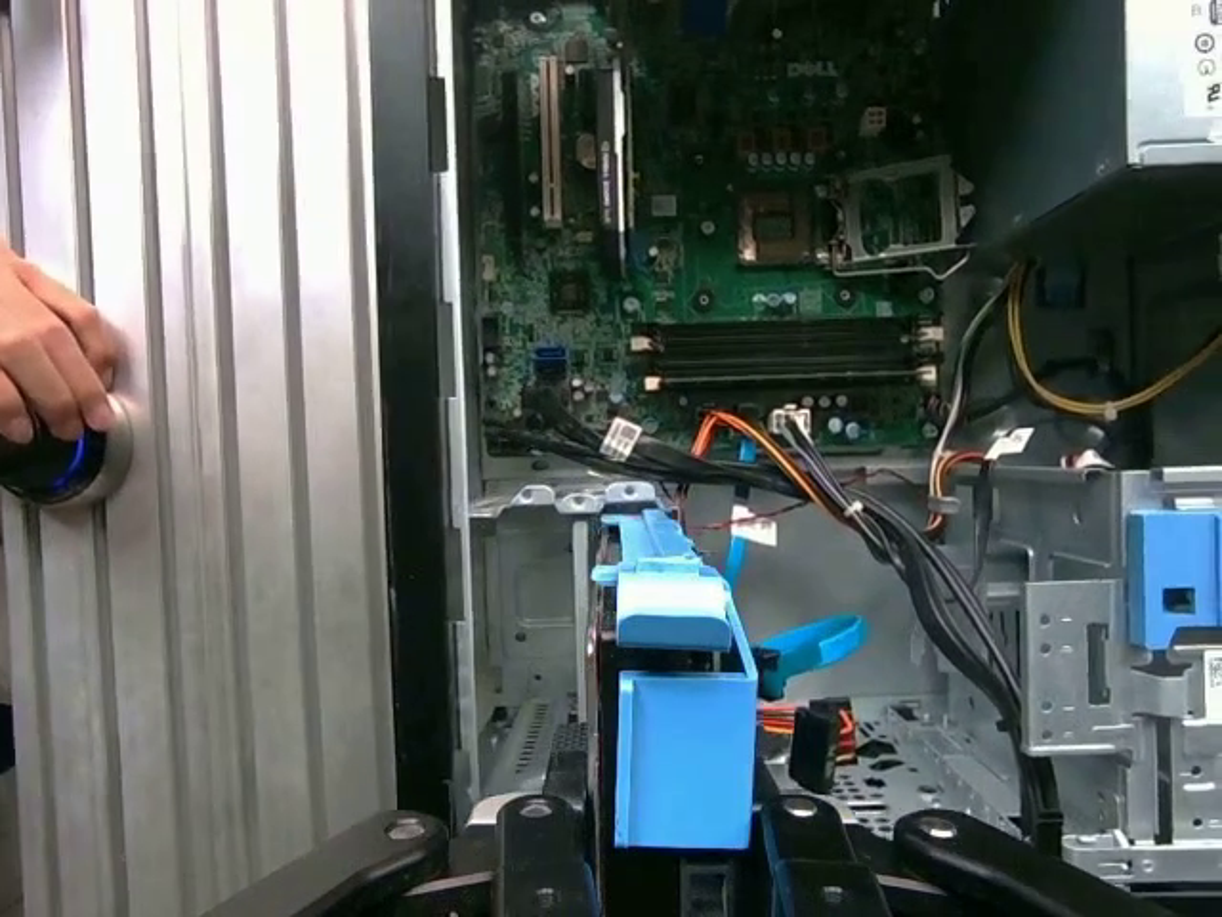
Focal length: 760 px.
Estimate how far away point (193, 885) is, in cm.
43.4
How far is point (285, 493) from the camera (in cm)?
42.9
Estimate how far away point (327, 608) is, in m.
0.43
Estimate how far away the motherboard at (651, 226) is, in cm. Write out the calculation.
Real size ≈ 24.8 cm
Edge pixels: (476, 226), (961, 226)
Size in the image = 961 − 476 = 485 px
Distance = focal length × real size / size in the image = 760 × 24.8 / 485 = 38.9 cm
